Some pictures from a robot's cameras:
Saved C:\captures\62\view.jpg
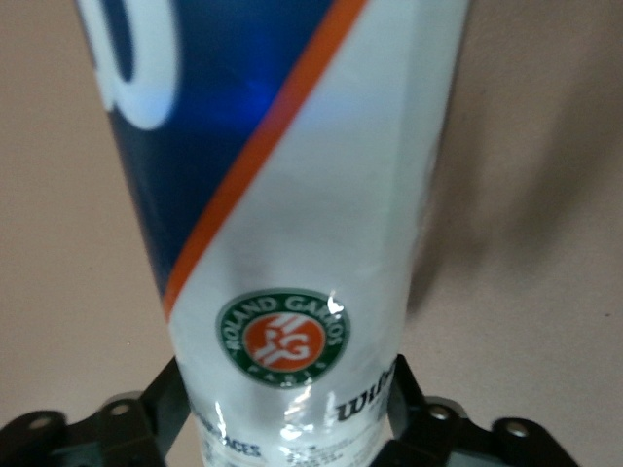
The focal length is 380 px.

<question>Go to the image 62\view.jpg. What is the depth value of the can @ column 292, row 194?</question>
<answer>7.4 cm</answer>
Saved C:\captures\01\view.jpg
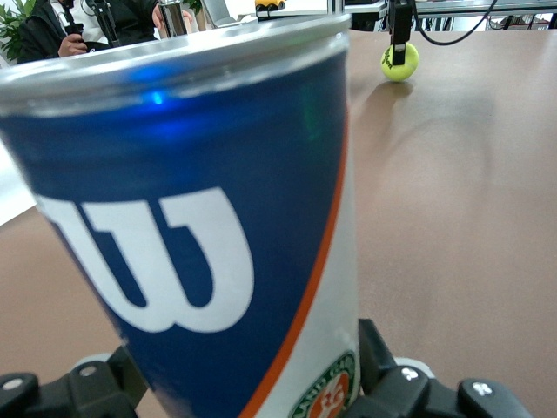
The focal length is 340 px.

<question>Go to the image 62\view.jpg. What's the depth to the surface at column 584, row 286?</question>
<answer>13.7 cm</answer>
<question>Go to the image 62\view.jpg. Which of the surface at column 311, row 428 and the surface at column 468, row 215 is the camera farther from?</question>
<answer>The surface at column 468, row 215</answer>
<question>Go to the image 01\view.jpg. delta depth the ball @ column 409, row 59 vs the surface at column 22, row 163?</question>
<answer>56.7 cm</answer>
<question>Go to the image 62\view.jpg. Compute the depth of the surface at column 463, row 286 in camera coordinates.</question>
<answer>14.9 cm</answer>
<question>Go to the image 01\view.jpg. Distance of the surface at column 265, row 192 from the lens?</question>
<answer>7.3 cm</answer>
